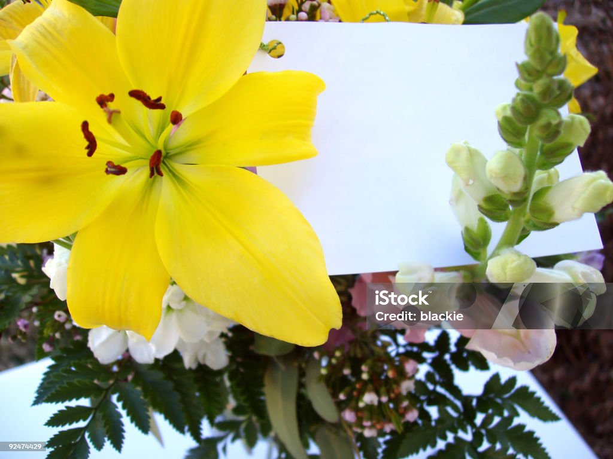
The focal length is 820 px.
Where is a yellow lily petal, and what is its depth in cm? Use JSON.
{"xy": [246, 253], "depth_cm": 29.5}
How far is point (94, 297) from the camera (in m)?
0.299
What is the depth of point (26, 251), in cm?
41.8
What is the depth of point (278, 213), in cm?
29.5
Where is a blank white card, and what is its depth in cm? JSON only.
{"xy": [401, 137], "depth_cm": 33.4}
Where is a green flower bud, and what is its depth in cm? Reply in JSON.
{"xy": [470, 222], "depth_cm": 32.2}
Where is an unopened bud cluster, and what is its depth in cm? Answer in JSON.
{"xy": [372, 389], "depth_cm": 41.0}
